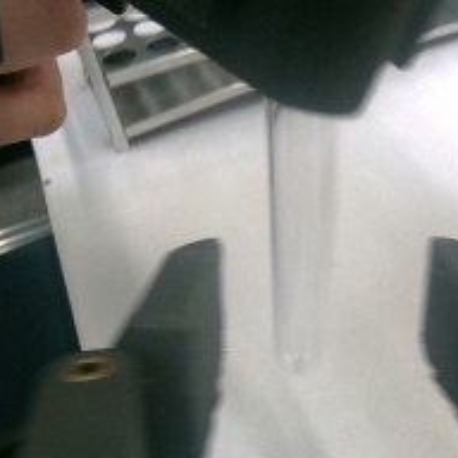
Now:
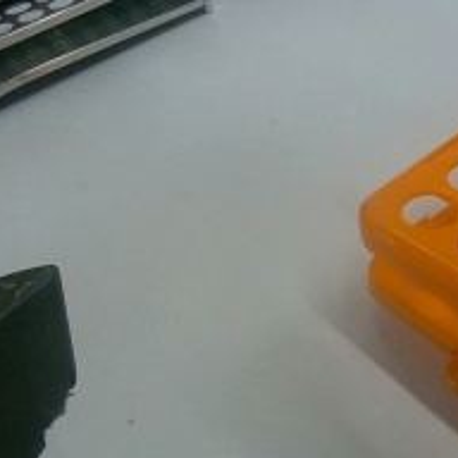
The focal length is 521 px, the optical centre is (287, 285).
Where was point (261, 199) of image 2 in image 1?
out of view
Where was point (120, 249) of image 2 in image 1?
[389, 388]
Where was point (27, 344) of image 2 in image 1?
on the gripper
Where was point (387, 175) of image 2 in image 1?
out of view
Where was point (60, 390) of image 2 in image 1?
on the gripper
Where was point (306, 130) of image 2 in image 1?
out of view
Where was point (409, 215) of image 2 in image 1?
out of view
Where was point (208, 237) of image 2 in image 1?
out of view
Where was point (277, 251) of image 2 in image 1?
out of view
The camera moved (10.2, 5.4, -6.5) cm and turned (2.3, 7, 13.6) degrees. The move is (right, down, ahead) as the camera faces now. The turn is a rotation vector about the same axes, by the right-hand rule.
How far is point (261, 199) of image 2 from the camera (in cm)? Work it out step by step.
Match in image 1: out of view, so can't triangulate
Depth ~ 25.7 cm
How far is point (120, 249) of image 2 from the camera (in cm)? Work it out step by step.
Match in image 1: (389, 388)
Lens distortion: small
With the camera's turn undone = (389, 388) rotated by (-2.3, -7, -13.6) degrees = (349, 388)
Shift in x = 349 - 120 = 229 px
Pixels from centre = 349 - 287 = 62 px
Depth = (focal length * move right - pixels from centre * move ahead) / shift = (521 * 10.2 - 62 * (-6.5)) / 229 = (5314.2 - (-403)) / 229 = 5717.2 / 229 = 25.0 cm
